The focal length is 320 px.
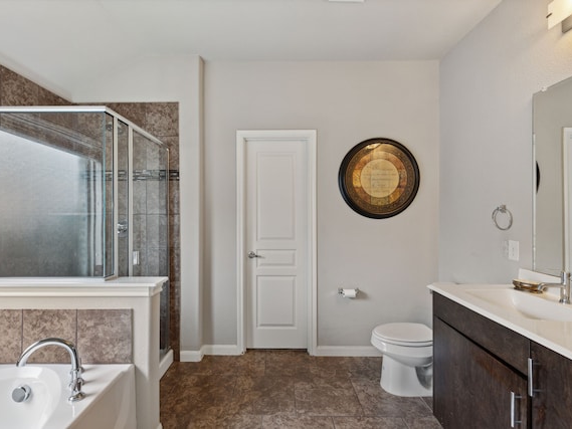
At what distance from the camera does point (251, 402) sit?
2.20 meters

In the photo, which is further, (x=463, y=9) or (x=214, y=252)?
(x=214, y=252)

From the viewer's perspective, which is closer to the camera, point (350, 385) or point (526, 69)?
point (526, 69)

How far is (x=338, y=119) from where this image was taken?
9.60 ft

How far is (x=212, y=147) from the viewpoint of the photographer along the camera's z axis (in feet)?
9.57

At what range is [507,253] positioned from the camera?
6.80 ft

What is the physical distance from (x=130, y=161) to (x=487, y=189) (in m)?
2.54

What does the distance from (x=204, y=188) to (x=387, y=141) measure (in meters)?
1.74

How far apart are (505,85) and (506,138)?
34 centimetres

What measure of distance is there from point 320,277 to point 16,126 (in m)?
2.49

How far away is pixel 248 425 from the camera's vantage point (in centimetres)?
197

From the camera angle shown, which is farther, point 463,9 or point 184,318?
point 184,318

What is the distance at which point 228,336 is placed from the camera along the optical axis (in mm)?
2917

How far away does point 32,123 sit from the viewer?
1.92 meters

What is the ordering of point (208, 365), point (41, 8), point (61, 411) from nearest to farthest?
point (61, 411) → point (41, 8) → point (208, 365)

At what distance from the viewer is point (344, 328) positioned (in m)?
2.93

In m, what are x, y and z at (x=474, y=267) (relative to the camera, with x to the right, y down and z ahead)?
(1.43, 0.40, 2.42)

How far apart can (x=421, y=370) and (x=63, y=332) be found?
7.63ft

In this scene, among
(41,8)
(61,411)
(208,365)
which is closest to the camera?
(61,411)

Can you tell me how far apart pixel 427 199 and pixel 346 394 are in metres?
1.80

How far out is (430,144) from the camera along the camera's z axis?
9.63ft

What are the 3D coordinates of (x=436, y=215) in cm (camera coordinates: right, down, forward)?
(139, 1, 295)

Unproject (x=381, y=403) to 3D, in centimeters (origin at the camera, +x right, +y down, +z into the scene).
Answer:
(66, 131, 220)
